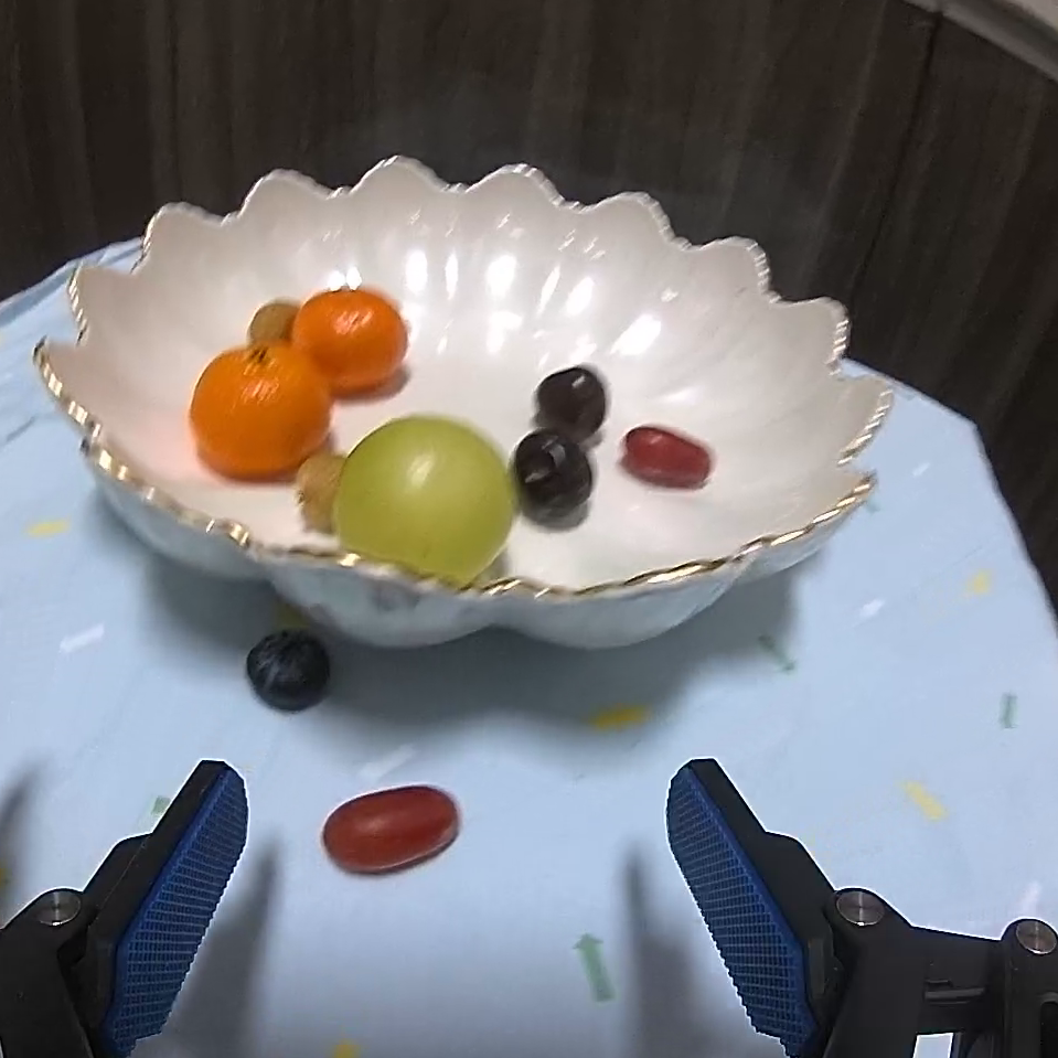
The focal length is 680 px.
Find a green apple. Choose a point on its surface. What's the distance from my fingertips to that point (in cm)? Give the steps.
Where the fingertips would meet: at (461, 774), depth ≈ 12.9 cm
Green apple: at (429, 501), depth ≈ 16.3 cm
Ahead = object depth - fingertip depth = 16.3 - 12.9 = 3.4 cm
Right of the fingertips ≈ -0.7 cm
Down from the fingertips ≈ -5.7 cm
Distance = √(ahead² + right² + down²) = √(3.4² + (-0.7)² + (-5.7)²) = 6.7 cm
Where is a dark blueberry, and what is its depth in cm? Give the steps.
Location: (288, 665)
Edge pixels: (247, 670), (330, 670)
Span in pixels = 330 - 247 = 83 px
Real span ≈ 2.1 cm
Depth = focal length · real span / span in pixels = 680 · 2.1 / 83 = 17.2 cm
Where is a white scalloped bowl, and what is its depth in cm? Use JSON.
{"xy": [509, 282], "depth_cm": 30.5}
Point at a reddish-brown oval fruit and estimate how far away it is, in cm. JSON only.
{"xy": [386, 830], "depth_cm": 14.0}
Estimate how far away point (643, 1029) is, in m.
0.12
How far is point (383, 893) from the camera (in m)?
0.14
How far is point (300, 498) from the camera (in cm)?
19.9
